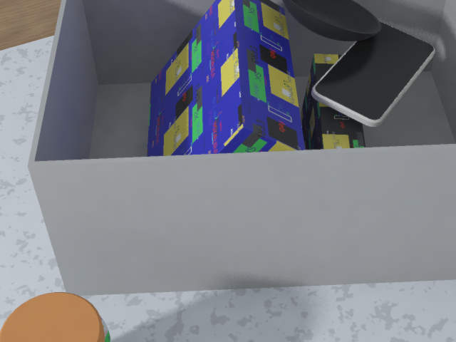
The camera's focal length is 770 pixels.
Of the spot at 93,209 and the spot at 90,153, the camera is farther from the spot at 90,153.
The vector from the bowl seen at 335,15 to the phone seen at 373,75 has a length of 0.10 m.
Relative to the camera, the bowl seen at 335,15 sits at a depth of 0.78 m.
